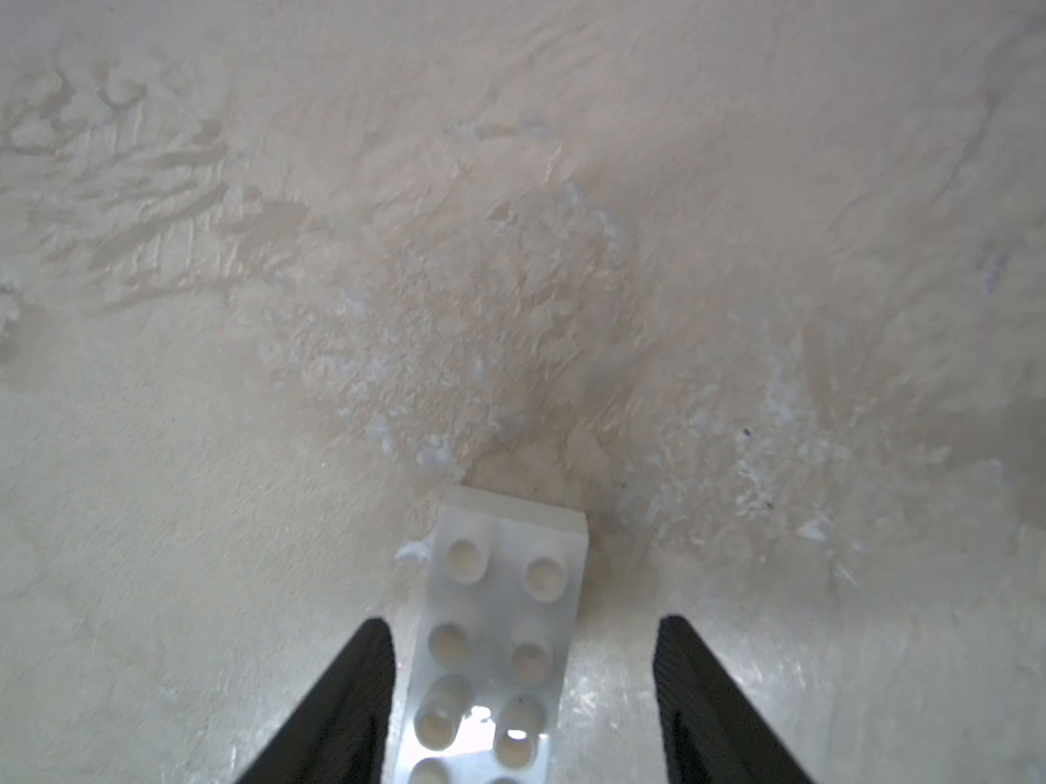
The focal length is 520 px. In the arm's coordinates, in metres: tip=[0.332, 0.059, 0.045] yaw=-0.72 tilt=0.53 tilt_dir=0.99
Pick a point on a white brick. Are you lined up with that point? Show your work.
White brick: at (506, 564)
Going straight down, the gripper lands at: (531, 630)
Error right in the picture: about -0.006 m
Error up in the picture: about 0.012 m
Picture right, in the arm's axes = (cos(yaw), sin(yaw)) = (cos(-0.72), sin(-0.72)) = (0.752, -0.659)
Picture up, in the arm's axes = (-sin(yaw), cos(yaw)) = (0.659, 0.752)
Move = error right * picture right + error up * picture up = -0.006 * (0.752, -0.659) + 0.012 * (0.659, 0.752) = (0.003, 0.013) m
Target = tip + move = (0.332, 0.059) + (0.003, 0.013) = (0.335, 0.072) m
Length of the move = sqrt(0.003^2 + 0.013^2) = 0.013 m
Lined up (within 0.02 m)? 0.013 < 0.02, so yes
